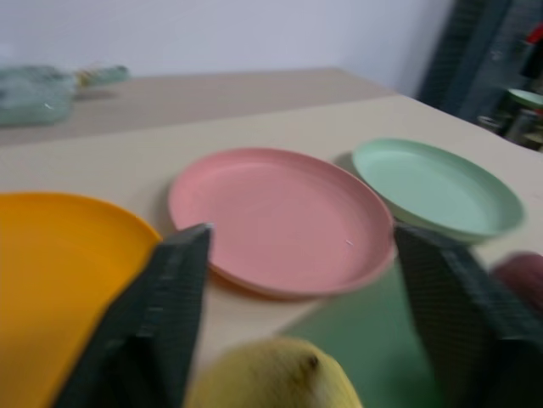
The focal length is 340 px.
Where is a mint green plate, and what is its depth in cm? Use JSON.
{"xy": [433, 189], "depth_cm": 40.4}
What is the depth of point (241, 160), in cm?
35.1
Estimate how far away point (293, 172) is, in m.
0.360
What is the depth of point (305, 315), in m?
0.227
